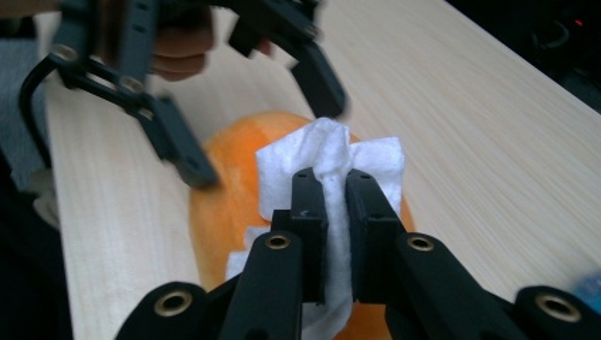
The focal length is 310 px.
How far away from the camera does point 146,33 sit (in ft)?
0.418

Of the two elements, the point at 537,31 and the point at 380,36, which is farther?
the point at 537,31

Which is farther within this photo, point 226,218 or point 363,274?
point 226,218

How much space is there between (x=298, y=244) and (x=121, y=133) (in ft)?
0.843

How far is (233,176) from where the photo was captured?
11.4cm

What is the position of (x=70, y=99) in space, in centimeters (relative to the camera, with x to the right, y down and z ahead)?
(-21.0, -6.4, 27.9)

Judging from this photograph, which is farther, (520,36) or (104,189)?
(520,36)

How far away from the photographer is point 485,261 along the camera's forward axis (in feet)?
0.811

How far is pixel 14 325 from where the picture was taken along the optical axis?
21.6 centimetres

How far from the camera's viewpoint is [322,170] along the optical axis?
0.321ft

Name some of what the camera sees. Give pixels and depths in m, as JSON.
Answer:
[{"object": "bunched white wipe", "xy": [333, 170], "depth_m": 0.099}]

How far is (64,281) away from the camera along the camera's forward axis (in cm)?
25.8

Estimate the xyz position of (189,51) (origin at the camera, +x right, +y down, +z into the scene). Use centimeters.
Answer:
(-6.7, -7.2, 18.6)

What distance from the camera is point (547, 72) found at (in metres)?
1.432

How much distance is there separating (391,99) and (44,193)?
1.293ft

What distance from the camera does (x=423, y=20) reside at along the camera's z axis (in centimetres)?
48.8

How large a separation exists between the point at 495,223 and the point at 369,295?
25.2 cm
